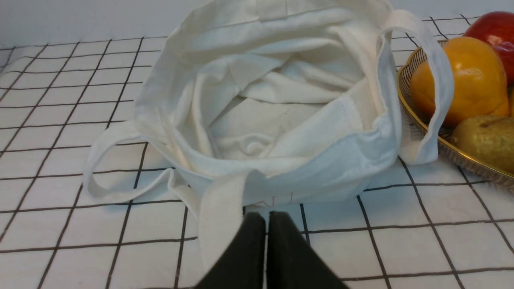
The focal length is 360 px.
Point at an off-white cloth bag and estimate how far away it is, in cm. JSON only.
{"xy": [268, 112], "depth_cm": 36.7}
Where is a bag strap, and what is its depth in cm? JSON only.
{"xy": [418, 151], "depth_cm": 28.9}
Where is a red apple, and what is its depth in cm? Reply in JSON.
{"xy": [491, 29], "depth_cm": 36.0}
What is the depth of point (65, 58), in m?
0.48
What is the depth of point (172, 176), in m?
0.30
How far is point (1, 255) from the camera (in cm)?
26.2
